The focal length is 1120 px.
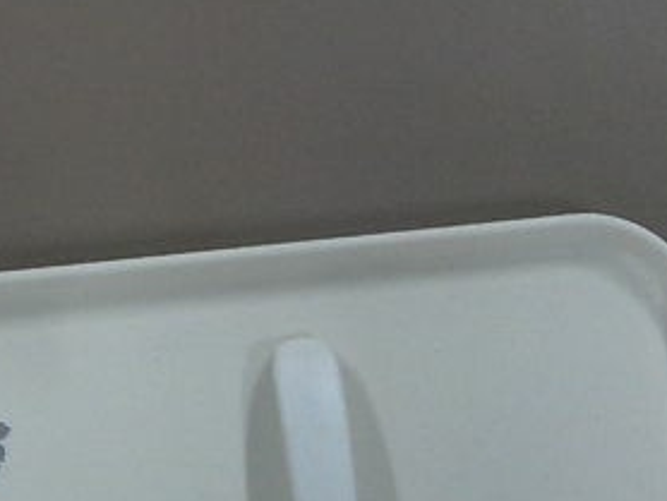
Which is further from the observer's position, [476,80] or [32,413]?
[476,80]

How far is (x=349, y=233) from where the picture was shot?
313mm

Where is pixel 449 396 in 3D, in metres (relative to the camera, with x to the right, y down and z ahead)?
(0.031, 0.039, 0.308)

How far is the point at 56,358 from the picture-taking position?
0.968 feet

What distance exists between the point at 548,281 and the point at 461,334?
2.9cm

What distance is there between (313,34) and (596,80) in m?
0.09

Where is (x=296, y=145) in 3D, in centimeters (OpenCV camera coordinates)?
(-1.1, -3.0, 31.5)

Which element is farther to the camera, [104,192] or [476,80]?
[476,80]

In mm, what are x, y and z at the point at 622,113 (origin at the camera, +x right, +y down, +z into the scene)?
(86, -41, 330)

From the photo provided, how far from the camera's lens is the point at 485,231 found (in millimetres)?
310

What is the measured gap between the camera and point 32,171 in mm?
303

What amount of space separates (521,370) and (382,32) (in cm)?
10.4

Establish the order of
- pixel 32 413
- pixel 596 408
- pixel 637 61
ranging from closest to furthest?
pixel 32 413
pixel 596 408
pixel 637 61

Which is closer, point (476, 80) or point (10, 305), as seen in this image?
point (10, 305)

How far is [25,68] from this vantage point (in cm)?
30.7

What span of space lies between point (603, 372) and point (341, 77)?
11.1 centimetres

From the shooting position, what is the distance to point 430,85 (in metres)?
0.32

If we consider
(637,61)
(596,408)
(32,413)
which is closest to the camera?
(32,413)

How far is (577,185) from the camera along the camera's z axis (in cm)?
32.5

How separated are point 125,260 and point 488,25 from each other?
126mm

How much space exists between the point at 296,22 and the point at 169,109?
45mm

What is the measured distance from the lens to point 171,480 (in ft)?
0.96

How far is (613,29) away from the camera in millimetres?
334
